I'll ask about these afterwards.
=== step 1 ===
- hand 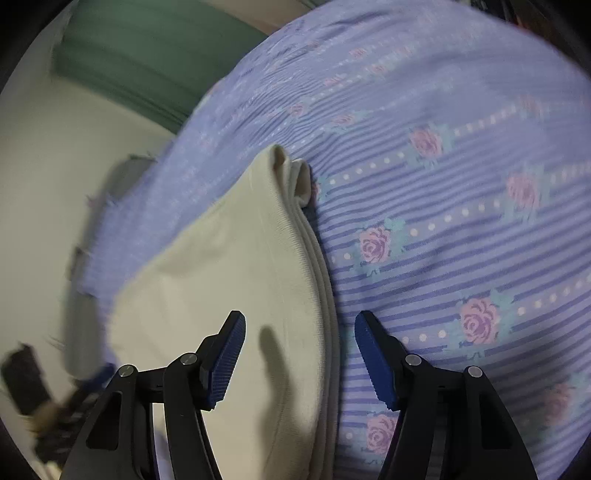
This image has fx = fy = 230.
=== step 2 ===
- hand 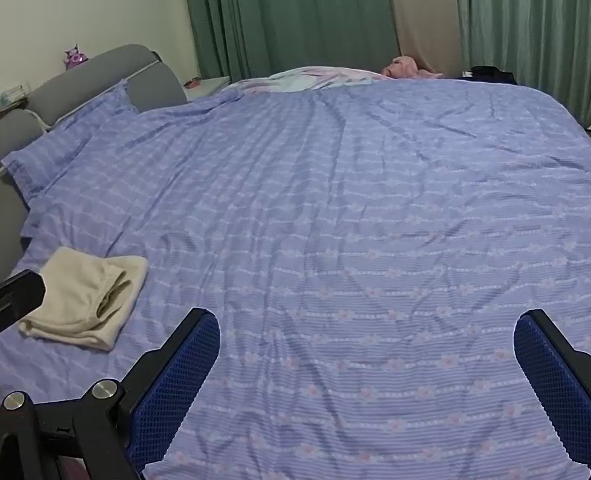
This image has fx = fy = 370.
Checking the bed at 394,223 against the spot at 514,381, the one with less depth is the spot at 514,381.
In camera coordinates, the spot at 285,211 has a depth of 91.6 centimetres.
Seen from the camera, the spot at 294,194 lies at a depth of 96.1 centimetres.
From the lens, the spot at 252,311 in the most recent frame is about 71.4 centimetres away.
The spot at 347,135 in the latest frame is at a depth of 117.0 centimetres.
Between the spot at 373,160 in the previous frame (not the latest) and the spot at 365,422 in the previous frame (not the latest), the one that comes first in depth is the spot at 365,422 in the previous frame (not the latest).
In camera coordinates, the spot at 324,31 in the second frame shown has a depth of 220.7 centimetres.
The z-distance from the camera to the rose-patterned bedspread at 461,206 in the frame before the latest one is 7.7 centimetres.
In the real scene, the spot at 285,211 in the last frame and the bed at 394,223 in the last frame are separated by 26.7 centimetres, point to point.
